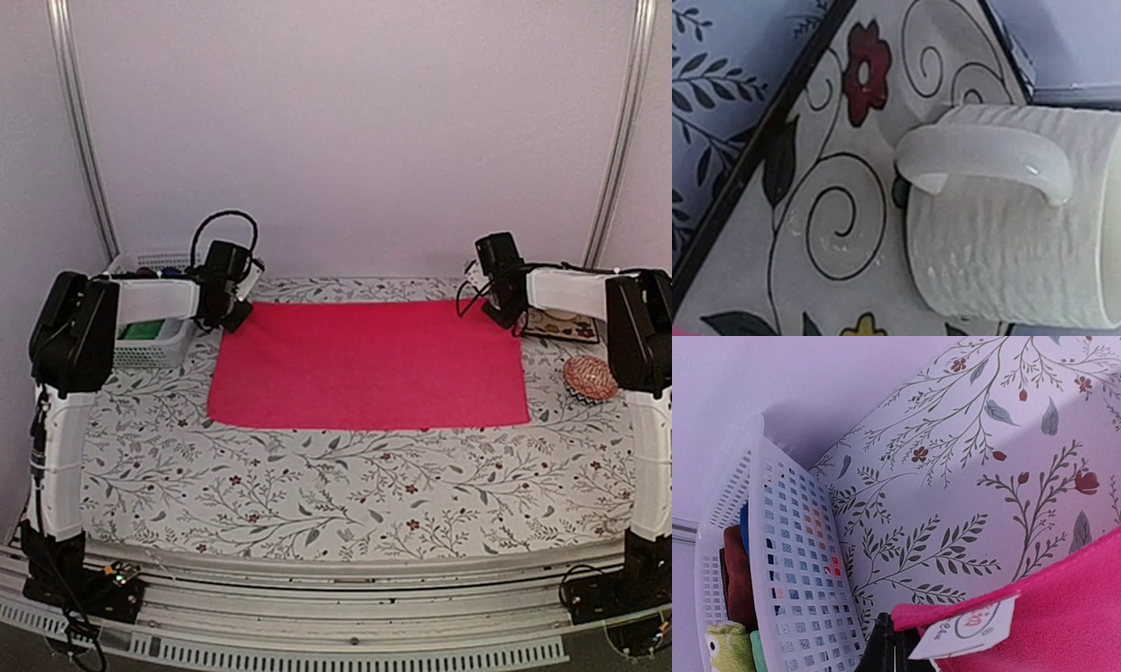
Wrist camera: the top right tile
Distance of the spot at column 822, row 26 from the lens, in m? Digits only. 0.193
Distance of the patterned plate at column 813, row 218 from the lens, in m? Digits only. 0.207
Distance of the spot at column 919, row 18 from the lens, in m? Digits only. 0.255
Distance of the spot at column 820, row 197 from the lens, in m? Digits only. 0.209
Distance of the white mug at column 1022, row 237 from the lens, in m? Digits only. 0.219
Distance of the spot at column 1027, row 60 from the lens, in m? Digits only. 0.376
